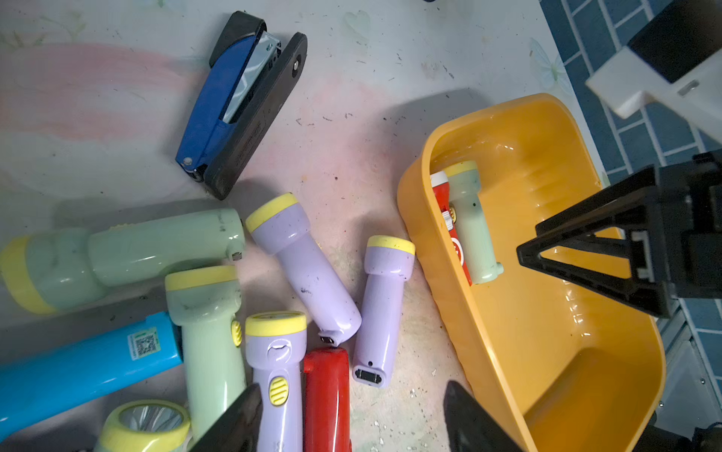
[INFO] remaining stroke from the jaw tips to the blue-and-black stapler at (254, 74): 190 mm
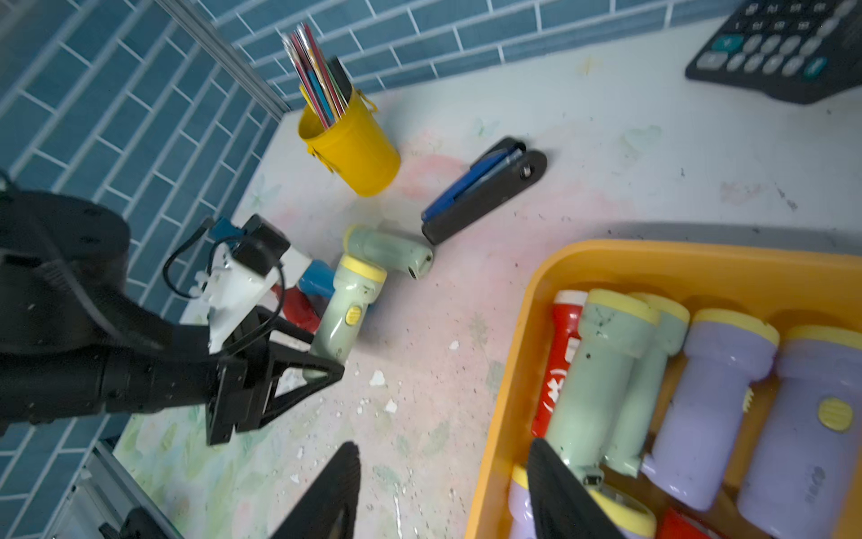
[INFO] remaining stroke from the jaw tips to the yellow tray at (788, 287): 112 mm
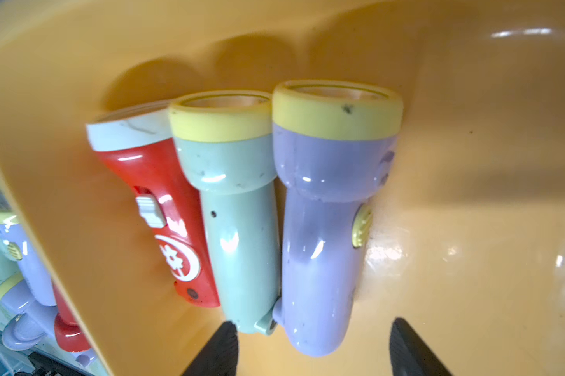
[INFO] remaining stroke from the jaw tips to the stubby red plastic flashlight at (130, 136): 45 mm
